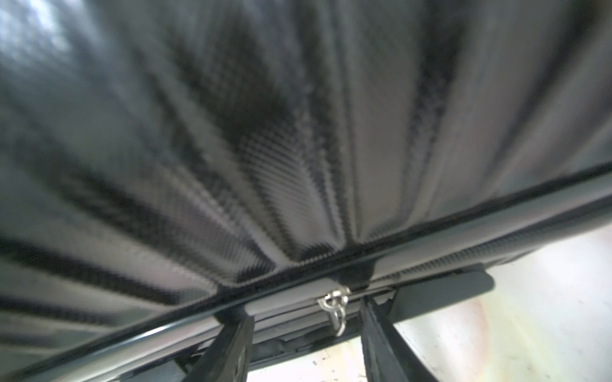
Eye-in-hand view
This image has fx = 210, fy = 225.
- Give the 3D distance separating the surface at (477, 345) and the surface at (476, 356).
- 0.6 cm
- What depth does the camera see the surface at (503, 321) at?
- 15.1 cm
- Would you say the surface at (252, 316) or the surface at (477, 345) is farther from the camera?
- The surface at (477, 345)
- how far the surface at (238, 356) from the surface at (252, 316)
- 1.3 cm
